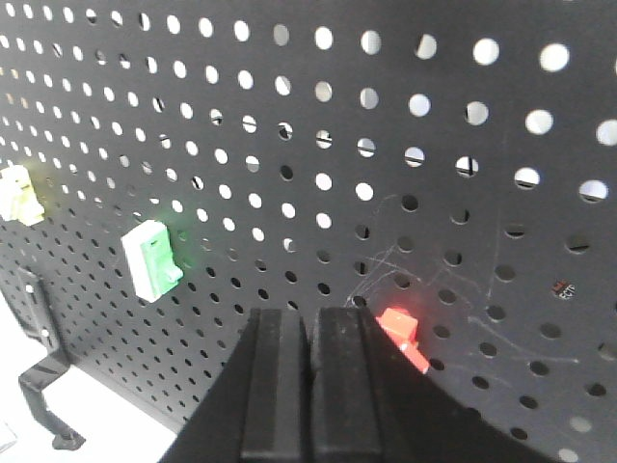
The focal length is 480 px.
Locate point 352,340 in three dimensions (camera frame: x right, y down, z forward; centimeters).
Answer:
(0.9, 2.4, 9.2)

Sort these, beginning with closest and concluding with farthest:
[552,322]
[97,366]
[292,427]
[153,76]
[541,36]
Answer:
[292,427], [541,36], [552,322], [153,76], [97,366]

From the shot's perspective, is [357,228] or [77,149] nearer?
[357,228]

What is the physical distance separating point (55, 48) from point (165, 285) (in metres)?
0.12

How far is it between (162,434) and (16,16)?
287mm

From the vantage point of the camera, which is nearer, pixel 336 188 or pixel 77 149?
pixel 336 188

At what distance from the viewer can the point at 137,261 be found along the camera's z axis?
22.6 centimetres

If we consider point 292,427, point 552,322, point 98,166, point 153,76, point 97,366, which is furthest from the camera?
point 97,366

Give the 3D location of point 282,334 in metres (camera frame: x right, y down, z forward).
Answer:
(-0.005, 0.024, 0.100)

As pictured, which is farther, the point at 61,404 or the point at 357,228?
the point at 61,404

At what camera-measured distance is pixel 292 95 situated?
16.6 cm

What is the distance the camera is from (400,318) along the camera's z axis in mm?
178

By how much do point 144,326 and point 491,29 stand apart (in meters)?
0.26

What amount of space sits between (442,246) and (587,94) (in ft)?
0.21

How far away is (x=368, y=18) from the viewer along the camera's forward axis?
5.53 inches

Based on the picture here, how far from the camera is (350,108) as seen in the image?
15.6 cm

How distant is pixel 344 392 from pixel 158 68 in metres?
0.16

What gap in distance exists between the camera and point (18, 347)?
0.44m

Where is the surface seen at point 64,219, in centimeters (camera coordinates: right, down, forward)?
(-15.1, 0.1, 30.0)

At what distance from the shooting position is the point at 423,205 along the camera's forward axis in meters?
0.16

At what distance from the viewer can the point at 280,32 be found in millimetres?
156

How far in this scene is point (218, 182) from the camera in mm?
206

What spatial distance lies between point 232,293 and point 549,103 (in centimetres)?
16.3
